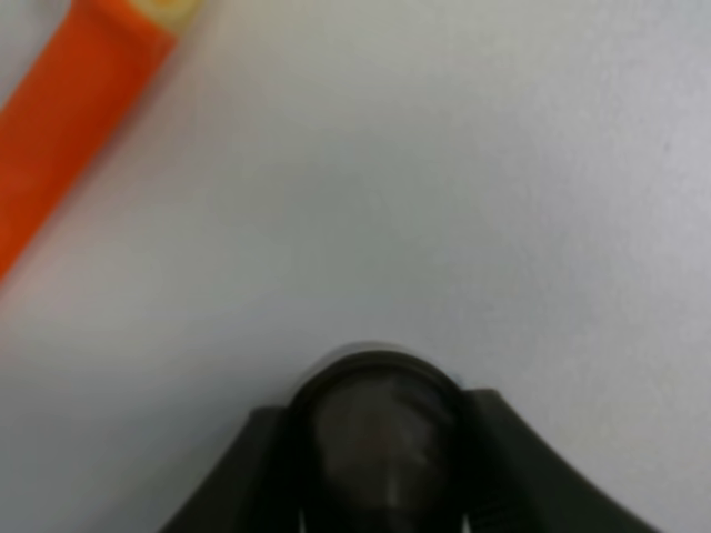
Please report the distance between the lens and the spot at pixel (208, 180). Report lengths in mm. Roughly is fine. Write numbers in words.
One hundred nineteen millimetres
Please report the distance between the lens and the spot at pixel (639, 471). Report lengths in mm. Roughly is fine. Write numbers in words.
One hundred thirty millimetres
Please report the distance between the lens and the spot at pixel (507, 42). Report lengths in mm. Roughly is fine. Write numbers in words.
One hundred twenty millimetres
